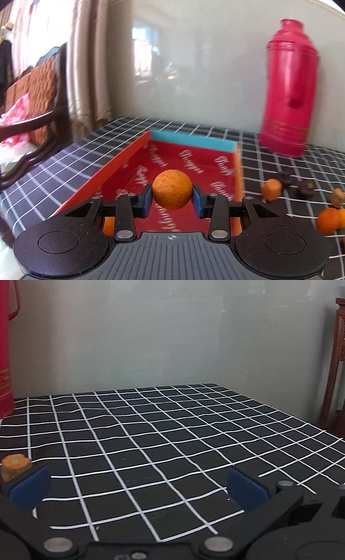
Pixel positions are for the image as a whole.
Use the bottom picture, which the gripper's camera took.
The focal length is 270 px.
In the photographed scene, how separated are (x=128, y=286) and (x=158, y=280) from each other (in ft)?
0.256

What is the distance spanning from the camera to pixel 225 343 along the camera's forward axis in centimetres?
71.5

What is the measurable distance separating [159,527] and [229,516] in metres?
0.066

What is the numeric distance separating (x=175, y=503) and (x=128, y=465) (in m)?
0.083

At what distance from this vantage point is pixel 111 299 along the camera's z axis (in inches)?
20.76

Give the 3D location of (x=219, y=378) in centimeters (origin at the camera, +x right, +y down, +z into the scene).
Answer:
(13.1, -11.5, 74.1)

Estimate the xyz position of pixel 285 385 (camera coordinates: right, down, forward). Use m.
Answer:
(0.410, -0.118, 0.913)

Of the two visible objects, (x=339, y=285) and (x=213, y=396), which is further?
(x=339, y=285)

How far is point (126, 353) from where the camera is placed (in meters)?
0.585

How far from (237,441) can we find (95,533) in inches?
10.02

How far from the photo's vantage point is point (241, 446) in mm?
377

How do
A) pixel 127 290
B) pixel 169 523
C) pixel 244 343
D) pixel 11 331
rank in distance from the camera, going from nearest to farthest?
pixel 169 523 < pixel 11 331 < pixel 127 290 < pixel 244 343

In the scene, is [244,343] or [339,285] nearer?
[244,343]

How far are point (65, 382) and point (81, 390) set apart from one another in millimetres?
42

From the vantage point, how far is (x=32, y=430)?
1.161 feet

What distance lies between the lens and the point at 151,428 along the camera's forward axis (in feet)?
1.352

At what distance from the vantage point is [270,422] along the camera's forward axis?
0.477 m

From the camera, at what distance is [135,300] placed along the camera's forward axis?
55.3cm

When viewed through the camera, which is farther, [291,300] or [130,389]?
[291,300]

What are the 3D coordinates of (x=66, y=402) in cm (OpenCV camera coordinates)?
(-20.0, -3.3, 48.4)

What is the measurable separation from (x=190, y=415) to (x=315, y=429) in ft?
0.774

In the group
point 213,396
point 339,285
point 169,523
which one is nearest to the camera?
point 169,523

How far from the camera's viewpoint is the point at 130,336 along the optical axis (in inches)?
22.67
